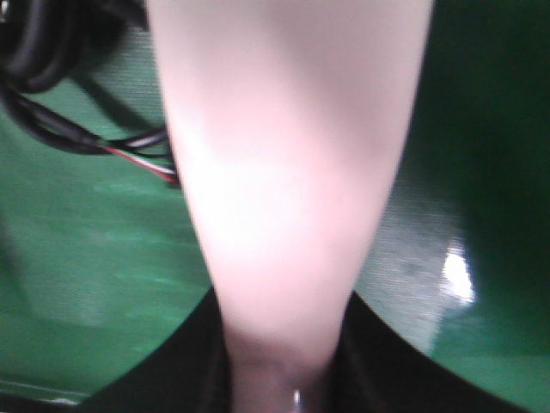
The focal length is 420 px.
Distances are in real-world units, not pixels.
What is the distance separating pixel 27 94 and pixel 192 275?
0.086 metres

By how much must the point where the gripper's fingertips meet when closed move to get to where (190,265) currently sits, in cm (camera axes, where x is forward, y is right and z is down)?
(4.6, -3.4, -0.1)

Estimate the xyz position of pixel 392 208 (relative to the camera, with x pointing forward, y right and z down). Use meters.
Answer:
(0.146, 0.040, 0.006)

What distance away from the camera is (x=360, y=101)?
0.070 meters

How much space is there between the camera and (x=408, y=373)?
6.9 centimetres

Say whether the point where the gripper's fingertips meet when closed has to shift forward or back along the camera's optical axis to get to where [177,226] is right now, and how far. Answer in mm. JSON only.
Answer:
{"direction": "forward", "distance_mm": 37}

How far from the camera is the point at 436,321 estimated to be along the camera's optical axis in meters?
0.172

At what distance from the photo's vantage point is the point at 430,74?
123mm

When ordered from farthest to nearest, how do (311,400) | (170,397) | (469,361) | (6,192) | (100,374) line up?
(100,374), (469,361), (6,192), (311,400), (170,397)

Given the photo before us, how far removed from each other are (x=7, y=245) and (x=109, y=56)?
0.094 meters

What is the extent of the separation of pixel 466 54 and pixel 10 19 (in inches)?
4.89

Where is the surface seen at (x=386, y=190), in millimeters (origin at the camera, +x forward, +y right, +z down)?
(83, 22, 0)

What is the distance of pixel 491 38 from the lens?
117 millimetres

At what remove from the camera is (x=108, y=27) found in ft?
0.401

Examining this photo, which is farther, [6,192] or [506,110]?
[6,192]

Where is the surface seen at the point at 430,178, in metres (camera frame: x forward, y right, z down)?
(0.138, 0.050, -0.004)

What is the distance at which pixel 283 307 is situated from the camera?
0.082m

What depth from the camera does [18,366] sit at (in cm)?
21.5

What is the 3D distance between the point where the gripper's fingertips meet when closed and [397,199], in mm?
55

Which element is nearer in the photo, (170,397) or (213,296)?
(170,397)

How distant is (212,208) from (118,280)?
0.114 meters

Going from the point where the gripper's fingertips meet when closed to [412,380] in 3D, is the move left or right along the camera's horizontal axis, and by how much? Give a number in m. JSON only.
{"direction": "right", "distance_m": 0.021}

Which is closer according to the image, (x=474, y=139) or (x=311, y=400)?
(x=311, y=400)

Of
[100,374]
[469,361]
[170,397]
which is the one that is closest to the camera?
[170,397]

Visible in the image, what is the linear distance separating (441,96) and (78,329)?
0.582 feet

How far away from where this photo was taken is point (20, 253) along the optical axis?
0.171m

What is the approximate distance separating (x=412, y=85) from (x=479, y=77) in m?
0.059
